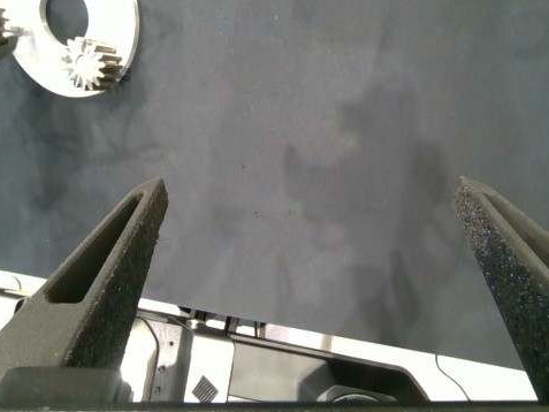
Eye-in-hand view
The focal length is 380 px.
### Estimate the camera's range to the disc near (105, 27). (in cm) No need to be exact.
approximately 32 cm

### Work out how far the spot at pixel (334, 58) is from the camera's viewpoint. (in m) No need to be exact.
approximately 0.29 m

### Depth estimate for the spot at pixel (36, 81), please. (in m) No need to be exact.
approximately 0.36 m

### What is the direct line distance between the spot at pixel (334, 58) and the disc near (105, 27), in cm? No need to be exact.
approximately 20 cm

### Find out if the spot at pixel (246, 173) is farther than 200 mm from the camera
yes

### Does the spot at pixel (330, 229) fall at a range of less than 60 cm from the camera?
yes

